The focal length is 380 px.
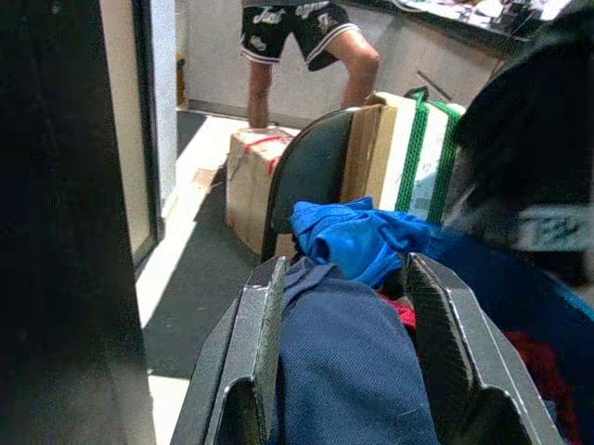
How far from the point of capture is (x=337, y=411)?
192 millimetres

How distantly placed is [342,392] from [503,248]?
0.940 ft

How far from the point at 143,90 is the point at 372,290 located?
89.4 cm

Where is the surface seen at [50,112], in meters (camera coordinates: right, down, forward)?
(-0.168, -0.073, 0.249)

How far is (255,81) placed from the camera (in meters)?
1.308

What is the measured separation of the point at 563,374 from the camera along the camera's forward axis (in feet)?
1.170

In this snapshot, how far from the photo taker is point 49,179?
0.851 feet

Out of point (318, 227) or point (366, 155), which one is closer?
point (318, 227)

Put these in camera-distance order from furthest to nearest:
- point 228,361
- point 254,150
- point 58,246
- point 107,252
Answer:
point 254,150 → point 107,252 → point 58,246 → point 228,361

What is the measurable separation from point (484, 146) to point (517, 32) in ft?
2.725

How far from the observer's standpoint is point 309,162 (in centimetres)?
50.2

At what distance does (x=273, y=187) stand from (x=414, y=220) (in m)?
0.204

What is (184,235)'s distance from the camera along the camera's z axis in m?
1.171

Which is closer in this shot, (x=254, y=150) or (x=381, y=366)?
(x=381, y=366)

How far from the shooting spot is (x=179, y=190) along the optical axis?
4.344 feet

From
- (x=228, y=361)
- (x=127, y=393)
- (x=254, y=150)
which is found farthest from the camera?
(x=254, y=150)

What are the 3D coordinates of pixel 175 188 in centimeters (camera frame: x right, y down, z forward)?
(-41.1, -10.7, 122.8)

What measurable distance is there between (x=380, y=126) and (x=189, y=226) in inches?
36.42

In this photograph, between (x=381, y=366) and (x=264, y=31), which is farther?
(x=264, y=31)

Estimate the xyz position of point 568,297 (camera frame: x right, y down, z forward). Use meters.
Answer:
(0.257, 0.073, 0.364)

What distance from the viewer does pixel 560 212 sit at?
1.180 ft

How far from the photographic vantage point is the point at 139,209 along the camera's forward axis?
3.381ft

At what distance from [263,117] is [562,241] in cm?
115.8
